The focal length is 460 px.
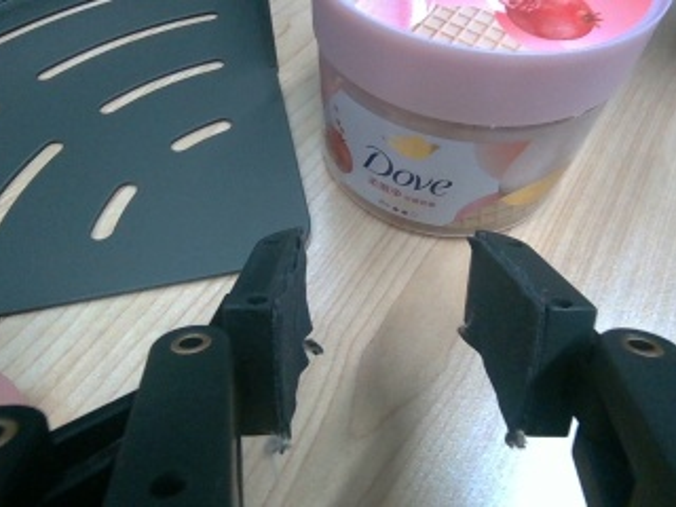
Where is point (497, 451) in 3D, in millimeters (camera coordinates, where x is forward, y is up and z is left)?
(120, -53, -42)

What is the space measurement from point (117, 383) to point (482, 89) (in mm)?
124

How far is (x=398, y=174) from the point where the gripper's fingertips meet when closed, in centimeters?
4.0

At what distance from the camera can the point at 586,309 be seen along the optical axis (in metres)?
0.070

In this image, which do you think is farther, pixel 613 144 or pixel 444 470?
pixel 613 144

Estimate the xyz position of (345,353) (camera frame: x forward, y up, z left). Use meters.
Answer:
(0.135, -0.030, -0.002)

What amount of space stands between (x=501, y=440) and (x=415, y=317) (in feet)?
0.136

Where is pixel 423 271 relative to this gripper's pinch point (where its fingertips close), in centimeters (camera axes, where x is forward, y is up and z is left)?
(3.7, 0.2, -1.6)

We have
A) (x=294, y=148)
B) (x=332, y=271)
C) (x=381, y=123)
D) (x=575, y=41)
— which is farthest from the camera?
(x=294, y=148)

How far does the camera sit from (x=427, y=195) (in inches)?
5.48

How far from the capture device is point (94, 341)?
0.451ft

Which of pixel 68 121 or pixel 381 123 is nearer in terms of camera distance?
pixel 381 123

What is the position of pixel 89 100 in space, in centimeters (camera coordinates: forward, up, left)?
(19.6, 6.5, 10.5)

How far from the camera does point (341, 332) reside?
0.139 metres

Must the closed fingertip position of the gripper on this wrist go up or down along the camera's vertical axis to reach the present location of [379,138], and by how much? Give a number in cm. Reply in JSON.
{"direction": "up", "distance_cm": 4.0}

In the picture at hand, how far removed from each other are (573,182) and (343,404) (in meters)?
0.120

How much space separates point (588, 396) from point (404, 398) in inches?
2.53

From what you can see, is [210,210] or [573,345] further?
[210,210]

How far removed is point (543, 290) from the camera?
76mm

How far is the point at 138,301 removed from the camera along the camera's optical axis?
145 millimetres

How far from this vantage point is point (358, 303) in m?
0.144

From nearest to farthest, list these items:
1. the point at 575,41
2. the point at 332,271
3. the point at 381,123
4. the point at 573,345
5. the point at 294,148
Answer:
1. the point at 573,345
2. the point at 575,41
3. the point at 381,123
4. the point at 332,271
5. the point at 294,148

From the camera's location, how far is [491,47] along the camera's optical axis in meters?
0.101

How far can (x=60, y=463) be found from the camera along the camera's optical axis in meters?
0.061

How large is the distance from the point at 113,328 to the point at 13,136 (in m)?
0.103

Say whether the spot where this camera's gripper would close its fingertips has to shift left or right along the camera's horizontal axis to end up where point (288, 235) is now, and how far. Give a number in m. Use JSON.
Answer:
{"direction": "left", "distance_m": 0.023}
